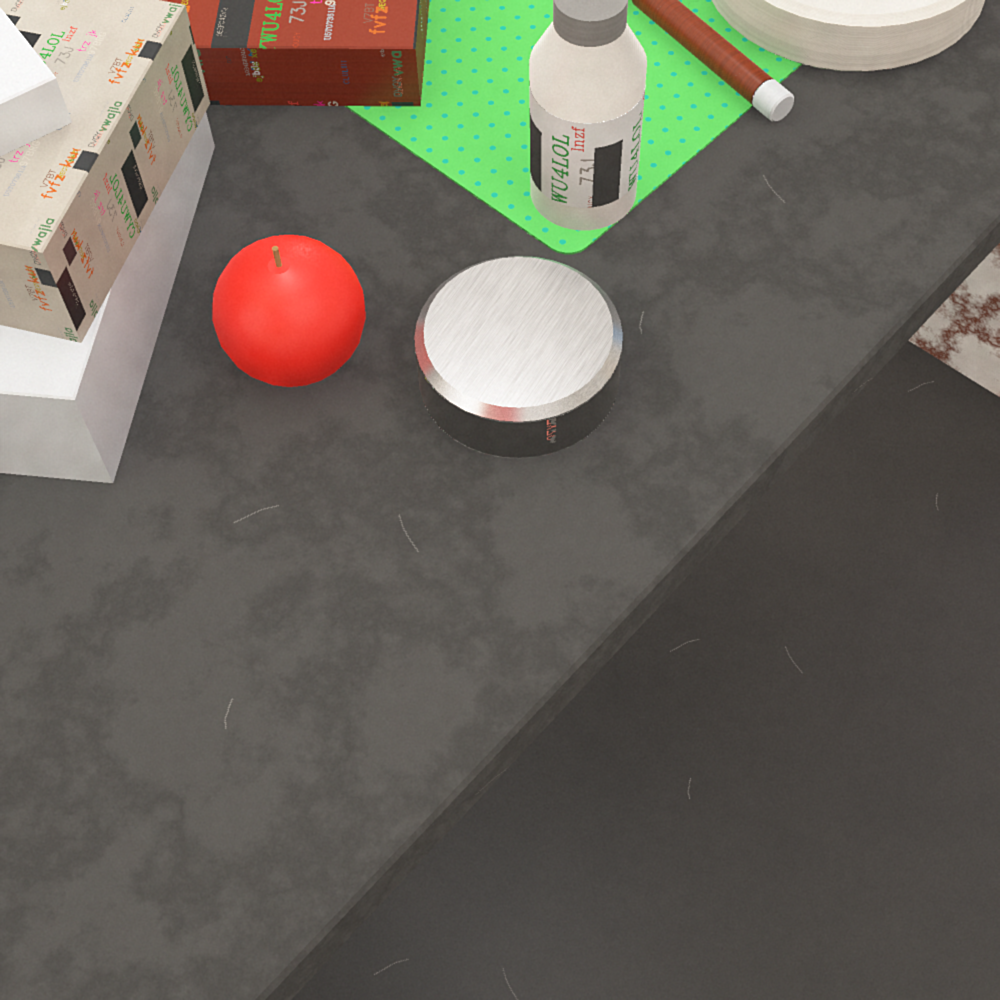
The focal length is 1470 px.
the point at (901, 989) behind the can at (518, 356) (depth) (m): 0.617
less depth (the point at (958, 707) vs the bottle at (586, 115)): bottle at (586, 115)
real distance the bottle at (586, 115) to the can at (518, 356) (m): 0.107
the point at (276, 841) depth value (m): 0.524
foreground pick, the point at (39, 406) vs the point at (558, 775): point at (39, 406)
